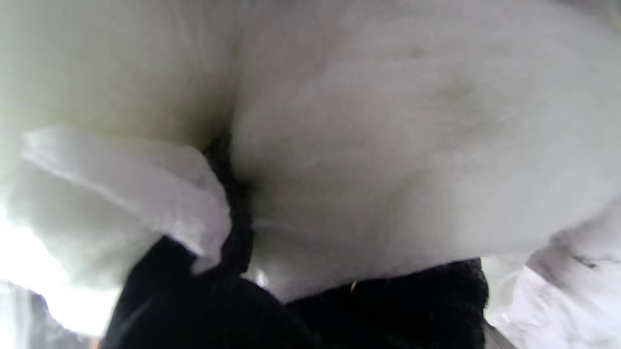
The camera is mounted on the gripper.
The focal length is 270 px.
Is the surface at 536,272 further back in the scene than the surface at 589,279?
yes
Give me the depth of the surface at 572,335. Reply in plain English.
The depth is 9.4 inches.
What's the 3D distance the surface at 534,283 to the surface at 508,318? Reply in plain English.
About 5.2 inches.
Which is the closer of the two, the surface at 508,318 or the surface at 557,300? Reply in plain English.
It's the surface at 557,300.
